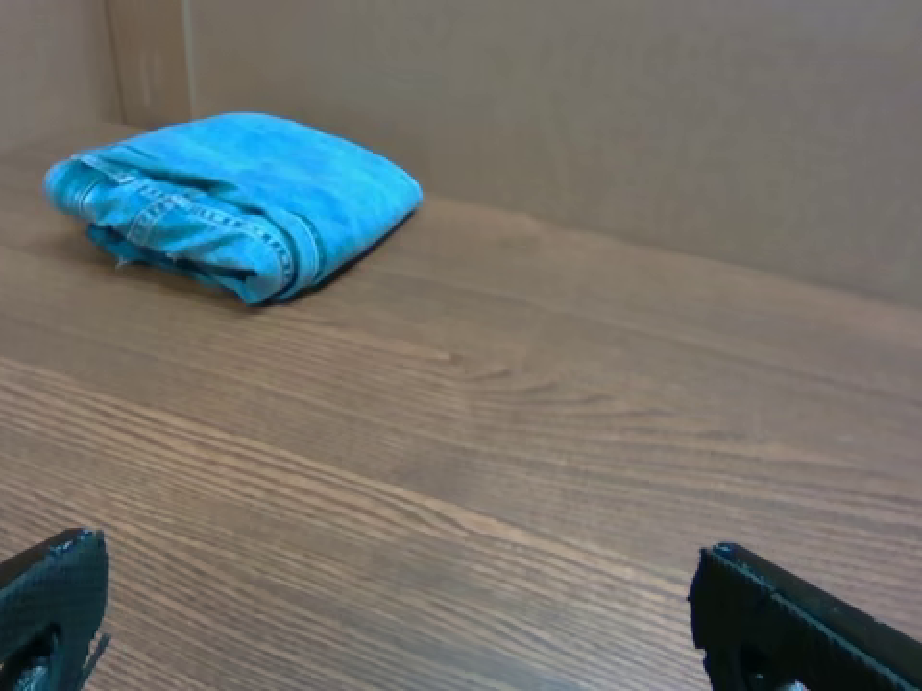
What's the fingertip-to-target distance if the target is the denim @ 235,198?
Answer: About 37.8 cm
